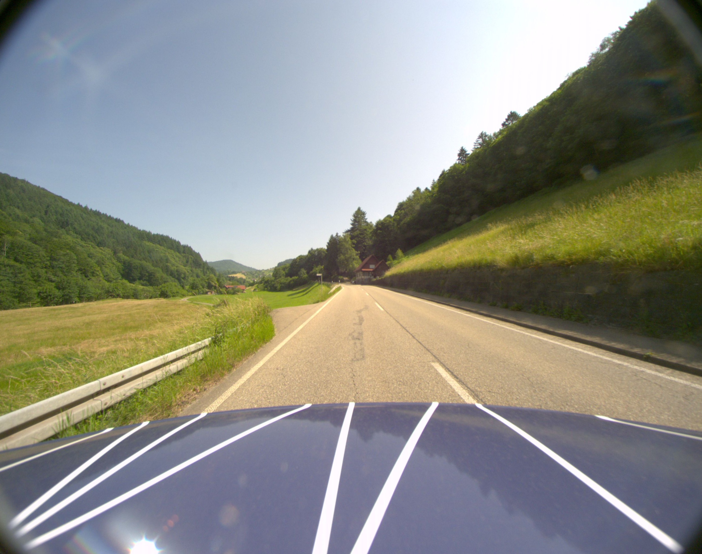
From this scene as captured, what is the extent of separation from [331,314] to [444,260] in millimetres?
12602

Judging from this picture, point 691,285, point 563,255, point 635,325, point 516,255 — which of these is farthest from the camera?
point 516,255

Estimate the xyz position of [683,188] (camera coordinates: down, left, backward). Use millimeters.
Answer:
(-3249, -11763, -8742)

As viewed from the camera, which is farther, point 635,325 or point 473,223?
point 473,223

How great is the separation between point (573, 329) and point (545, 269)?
274 cm

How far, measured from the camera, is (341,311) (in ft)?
42.4

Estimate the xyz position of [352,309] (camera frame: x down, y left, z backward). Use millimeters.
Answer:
(1616, -15, -13332)

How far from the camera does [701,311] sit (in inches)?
191

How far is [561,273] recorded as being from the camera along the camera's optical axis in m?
8.29

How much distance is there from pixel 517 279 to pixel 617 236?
345cm

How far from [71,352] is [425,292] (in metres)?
41.4

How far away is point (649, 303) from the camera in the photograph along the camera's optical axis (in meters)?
5.72

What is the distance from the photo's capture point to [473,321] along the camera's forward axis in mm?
9198

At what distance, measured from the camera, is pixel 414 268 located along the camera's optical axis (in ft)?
94.1

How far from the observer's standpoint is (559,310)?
8068 millimetres

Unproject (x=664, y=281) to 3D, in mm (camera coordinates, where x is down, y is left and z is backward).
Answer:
(41, -6953, -5497)

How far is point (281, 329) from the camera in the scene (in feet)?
28.1

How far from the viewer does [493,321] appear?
9.12 m

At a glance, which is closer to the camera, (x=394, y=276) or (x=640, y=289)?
(x=640, y=289)

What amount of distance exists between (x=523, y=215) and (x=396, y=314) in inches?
1070

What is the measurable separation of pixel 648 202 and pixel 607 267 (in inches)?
302

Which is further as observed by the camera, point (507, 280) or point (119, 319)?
point (119, 319)

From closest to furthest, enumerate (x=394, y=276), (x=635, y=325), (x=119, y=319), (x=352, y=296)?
(x=635, y=325)
(x=352, y=296)
(x=394, y=276)
(x=119, y=319)
